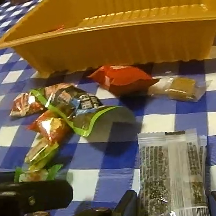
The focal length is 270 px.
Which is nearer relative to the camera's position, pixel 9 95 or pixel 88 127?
pixel 88 127

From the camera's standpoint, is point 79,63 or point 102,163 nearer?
point 102,163

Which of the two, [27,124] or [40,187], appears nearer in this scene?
[40,187]

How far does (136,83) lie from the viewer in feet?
0.799

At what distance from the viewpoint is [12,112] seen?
0.294 metres

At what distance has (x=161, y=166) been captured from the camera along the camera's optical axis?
5.75 inches

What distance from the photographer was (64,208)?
190 millimetres

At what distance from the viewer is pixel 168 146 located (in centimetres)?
15.6

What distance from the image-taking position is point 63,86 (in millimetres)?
252

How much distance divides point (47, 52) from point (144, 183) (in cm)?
21.6

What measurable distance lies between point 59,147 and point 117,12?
0.276 meters

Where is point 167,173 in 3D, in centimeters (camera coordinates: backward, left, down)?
(-14.2, -3.1, 3.5)

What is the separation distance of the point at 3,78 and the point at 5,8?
1.362ft

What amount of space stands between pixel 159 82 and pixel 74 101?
0.082 m

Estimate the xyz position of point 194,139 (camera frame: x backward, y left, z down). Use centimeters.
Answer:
(-16.0, -5.2, 1.9)

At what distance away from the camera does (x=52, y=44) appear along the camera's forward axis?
293 millimetres

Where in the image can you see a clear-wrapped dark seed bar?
(171, 190)

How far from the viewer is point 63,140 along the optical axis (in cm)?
24.4
